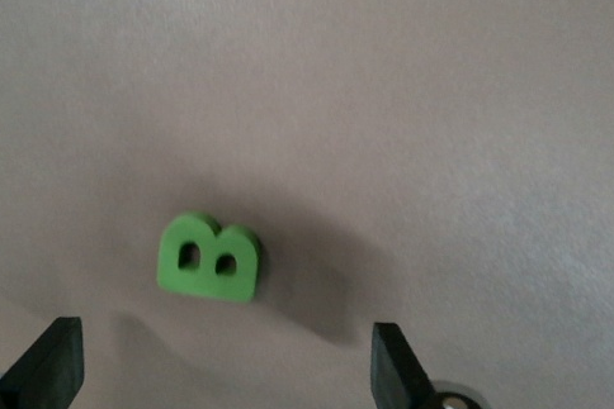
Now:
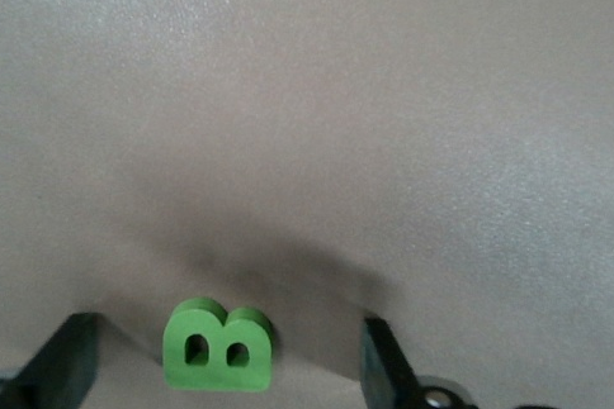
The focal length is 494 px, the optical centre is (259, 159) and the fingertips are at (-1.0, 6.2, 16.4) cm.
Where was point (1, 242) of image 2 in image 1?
[25, 146]
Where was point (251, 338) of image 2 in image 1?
[241, 251]
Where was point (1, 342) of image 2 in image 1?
[15, 238]
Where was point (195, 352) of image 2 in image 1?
[188, 259]
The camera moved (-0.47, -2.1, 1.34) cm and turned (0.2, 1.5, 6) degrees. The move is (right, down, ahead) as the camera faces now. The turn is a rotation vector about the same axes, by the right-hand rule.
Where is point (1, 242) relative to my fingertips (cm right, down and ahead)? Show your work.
Match in image 1: (25, 146)
Lens distortion: small
With the camera's turn undone = (25, 146) rotated by (-0.2, -1.5, -6) degrees = (9, 173)
Parallax in y = 173 − 242 = -69 px
Pixels from centre = 173 − 159 = 14 px
Depth = (focal length × move down − pixels from centre × move ahead) / parallax = (494 × (-2.1) − 14 × 1.34) / (-69) = (-1037.4 − 18.76) / (-69) = -1056.16 / (-69) = 15.3 cm
Right of the camera = (x − centre x) × depth / focal length = (1 − 259) × 15.3 / 494 = -8.0 cm
Down from the camera = (y − centre y) × depth / focal length = (242 − 159) × 15.3 / 494 = 2.6 cm
Offset = (right, down, depth) − fingertips = (-8.0, 2.6, 15.3) − (-1.0, 6.2, 16.4) = (-7.0, -3.6, -1.1) cm
Between the fingers? no
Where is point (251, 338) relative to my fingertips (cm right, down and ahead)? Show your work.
Match in image 1: (241, 251)
Lens distortion: small
With the camera's turn undone = (241, 251) rotated by (-0.2, -1.5, -6) degrees = (238, 255)
Parallax in y = 255 − 338 = -83 px
Pixels from centre = 255 − 159 = 96 px
Depth = (focal length × move down − pixels from centre × move ahead) / parallax = (494 × (-2.1) − 96 × 1.34) / (-83) = (-1037.4 − 128.64) / (-83) = -1166.04 / (-83) = 14.0 cm
Right of the camera = (x − centre x) × depth / focal length = (251 − 259) × 14.0 / 494 = -0.2 cm
Down from the camera = (y − centre y) × depth / focal length = (338 − 159) × 14.0 / 494 = 5.1 cm
Offset = (right, down, depth) − fingertips = (-0.2, 5.1, 14.0) − (-1.0, 6.2, 16.4) = (0.8, -1.1, -2.4) cm
Between the fingers? maybe
